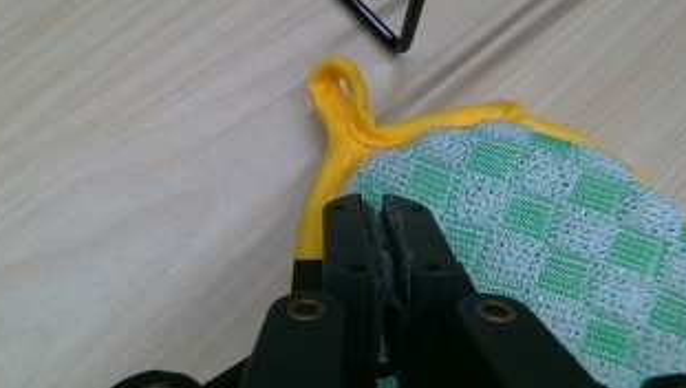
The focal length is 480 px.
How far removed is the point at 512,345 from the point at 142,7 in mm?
153

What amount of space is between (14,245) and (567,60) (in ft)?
0.587

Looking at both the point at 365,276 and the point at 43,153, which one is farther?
the point at 43,153

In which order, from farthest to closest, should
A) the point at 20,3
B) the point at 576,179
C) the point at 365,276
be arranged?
1. the point at 20,3
2. the point at 576,179
3. the point at 365,276

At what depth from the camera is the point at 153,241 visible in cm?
13.2

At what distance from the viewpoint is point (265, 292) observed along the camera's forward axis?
13.0 cm

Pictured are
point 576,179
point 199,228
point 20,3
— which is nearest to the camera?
point 576,179

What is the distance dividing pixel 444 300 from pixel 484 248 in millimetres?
35

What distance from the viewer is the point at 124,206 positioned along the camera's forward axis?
0.135 m

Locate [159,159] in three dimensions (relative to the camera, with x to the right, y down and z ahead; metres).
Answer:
(-0.054, -0.010, 0.140)

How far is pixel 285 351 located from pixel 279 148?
0.089 metres

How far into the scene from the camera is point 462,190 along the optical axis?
0.116 metres

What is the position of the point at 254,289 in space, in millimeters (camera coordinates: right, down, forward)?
(-24, 26, 130)

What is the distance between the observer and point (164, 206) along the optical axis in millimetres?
136

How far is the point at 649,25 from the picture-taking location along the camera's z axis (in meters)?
0.168

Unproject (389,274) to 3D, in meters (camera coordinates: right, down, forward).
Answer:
(0.009, 0.015, 0.089)

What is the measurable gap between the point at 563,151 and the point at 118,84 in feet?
0.424

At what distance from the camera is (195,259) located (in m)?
0.132

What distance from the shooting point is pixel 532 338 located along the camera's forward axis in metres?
0.066

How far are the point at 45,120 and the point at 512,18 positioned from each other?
15.4 cm

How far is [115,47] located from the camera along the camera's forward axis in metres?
0.152

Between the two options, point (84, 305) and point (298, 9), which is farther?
point (298, 9)
